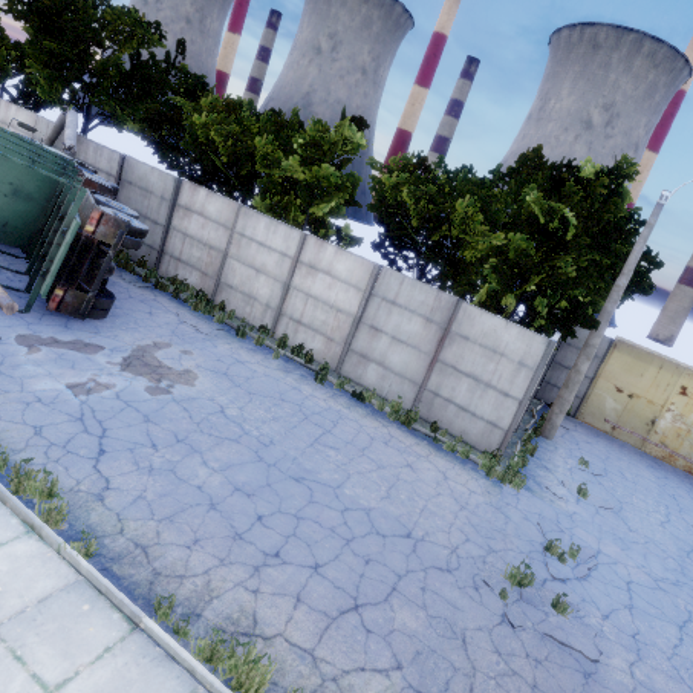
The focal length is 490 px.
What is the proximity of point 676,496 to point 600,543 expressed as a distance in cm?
696

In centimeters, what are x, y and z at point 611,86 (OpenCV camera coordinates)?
(4273, -4196, 7362)

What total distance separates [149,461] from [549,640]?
7268 mm

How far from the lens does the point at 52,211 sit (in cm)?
1541

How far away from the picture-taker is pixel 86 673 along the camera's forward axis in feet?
17.8

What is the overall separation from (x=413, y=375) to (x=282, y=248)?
602 centimetres

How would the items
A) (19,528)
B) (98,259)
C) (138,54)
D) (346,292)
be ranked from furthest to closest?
1. (138,54)
2. (346,292)
3. (98,259)
4. (19,528)

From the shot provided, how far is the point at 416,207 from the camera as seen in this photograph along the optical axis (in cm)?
1707

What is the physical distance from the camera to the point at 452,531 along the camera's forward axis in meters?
9.88

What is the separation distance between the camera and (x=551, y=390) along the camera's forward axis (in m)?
20.9

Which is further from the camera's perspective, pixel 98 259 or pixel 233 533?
pixel 98 259

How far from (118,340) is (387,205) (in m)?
10.2

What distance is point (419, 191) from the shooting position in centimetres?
1608

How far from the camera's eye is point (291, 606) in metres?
7.00

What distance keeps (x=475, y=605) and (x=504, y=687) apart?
137 cm

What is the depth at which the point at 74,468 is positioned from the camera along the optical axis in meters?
8.08

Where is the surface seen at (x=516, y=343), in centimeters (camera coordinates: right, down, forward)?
(468, -11, 1311)

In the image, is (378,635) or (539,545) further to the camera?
(539,545)

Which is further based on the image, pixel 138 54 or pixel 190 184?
pixel 138 54

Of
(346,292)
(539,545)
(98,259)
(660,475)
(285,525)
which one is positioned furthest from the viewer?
(660,475)

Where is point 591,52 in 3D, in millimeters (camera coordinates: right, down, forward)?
(39797, -47724, 74023)

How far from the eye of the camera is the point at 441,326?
46.7 ft

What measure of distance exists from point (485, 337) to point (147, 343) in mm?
9063
